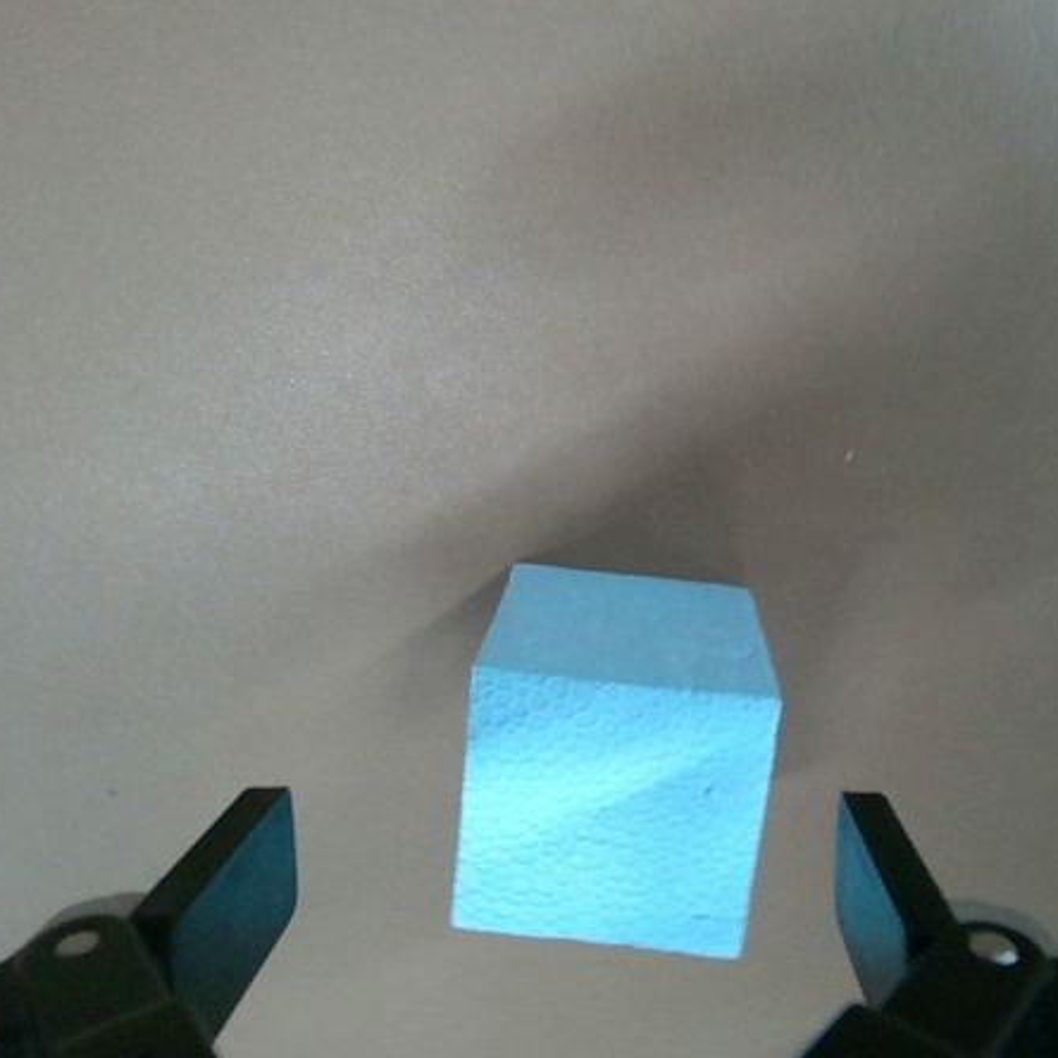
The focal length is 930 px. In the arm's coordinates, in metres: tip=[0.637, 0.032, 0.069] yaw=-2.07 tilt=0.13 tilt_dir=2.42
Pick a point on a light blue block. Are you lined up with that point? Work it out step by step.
Light blue block: at (620, 792)
Where the gripper would land: (571, 797)
Offset right in the picture ≈ 0.010 m
Offset up in the picture ≈ 0.001 m
Picture right, in the arm's axes = (cos(yaw), sin(yaw)) = (cos(-2.07), sin(-2.07)) = (-0.479, -0.878)
Picture up, in the arm's axes = (-sin(yaw), cos(yaw)) = (0.878, -0.479)
Move = offset right · picture right + offset up · picture up = 0.010 · (-0.479, -0.878) + 0.001 · (0.878, -0.479) = (-0.004, -0.009) m
Target = tip + move = (0.637, 0.032) + (-0.004, -0.009) = (0.633, 0.023) m
Length of the move = √((-0.004)² + (-0.009)²) = 0.010 m
Lined up (within 0.02 m)? 0.010 < 0.02, so yes
